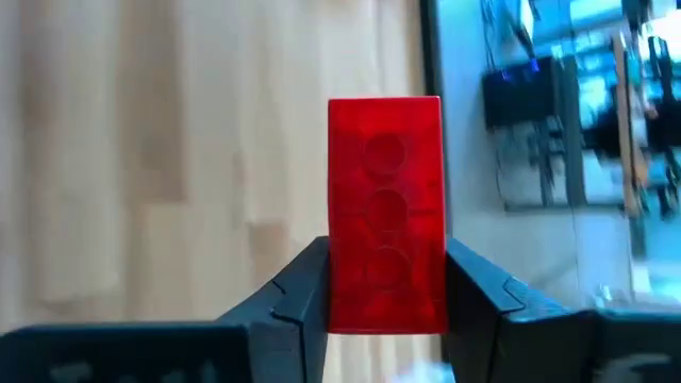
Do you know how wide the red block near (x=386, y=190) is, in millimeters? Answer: 30 mm
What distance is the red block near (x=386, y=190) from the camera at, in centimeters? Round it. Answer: Maybe 9 cm.
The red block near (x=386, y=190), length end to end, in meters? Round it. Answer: 0.06 m.
